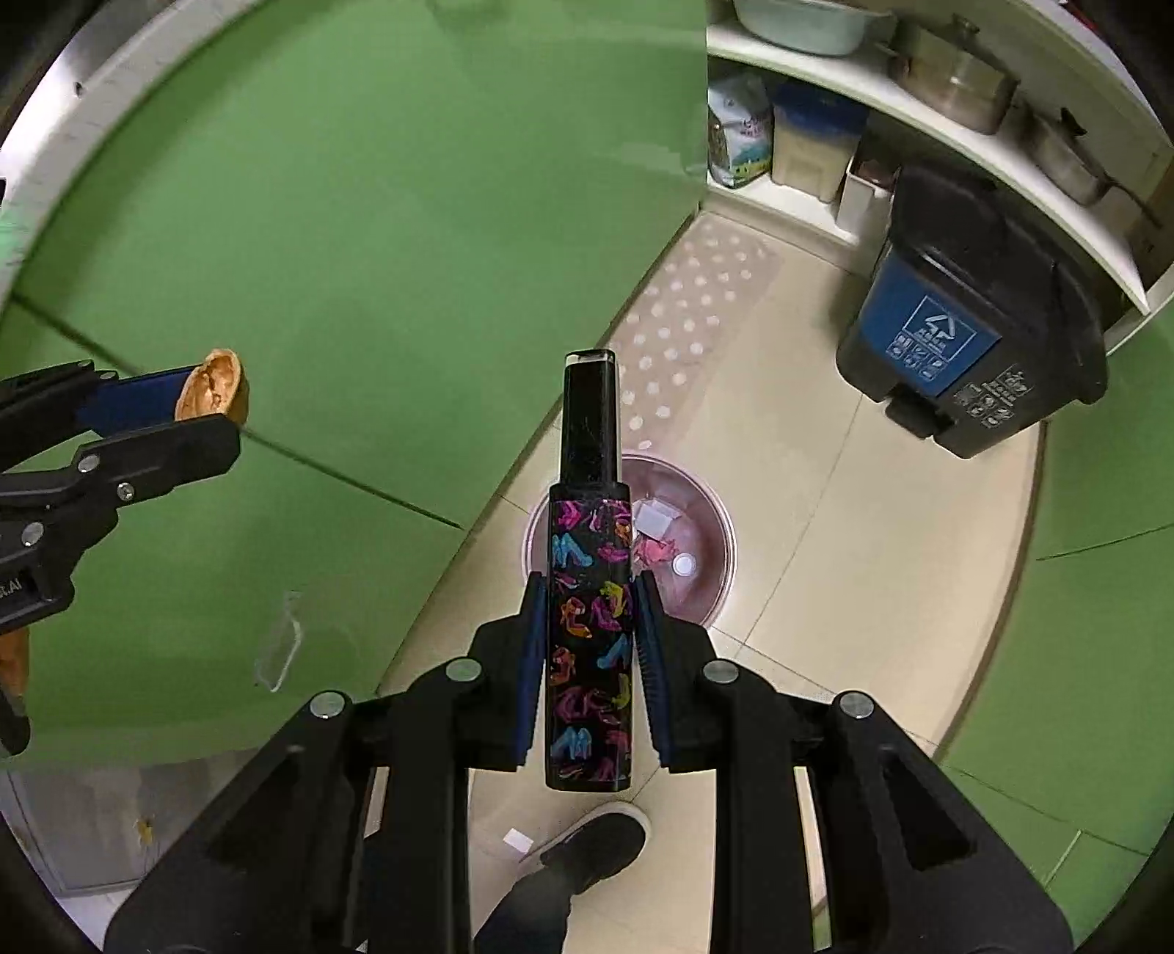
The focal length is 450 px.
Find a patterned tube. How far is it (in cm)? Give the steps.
Position in the image: (589, 587)
Edge pixels: (548, 571), (631, 571)
Size in the image = 631 - 548 = 83 px
Actual size ≈ 2.1 cm
Depth = focal length × actual size / size in the image = 450 × 2.1 / 83 = 11.4 cm
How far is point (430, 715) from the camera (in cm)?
6.3
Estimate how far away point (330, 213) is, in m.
0.232
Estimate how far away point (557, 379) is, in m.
0.696
